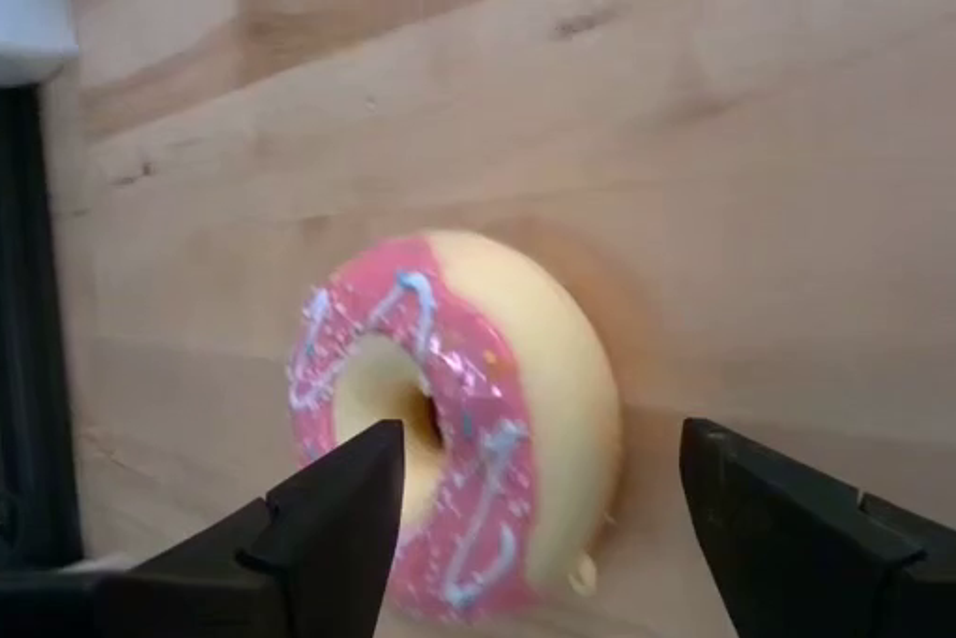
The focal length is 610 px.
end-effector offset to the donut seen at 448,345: 2 cm left; 1 cm up; 1 cm forward
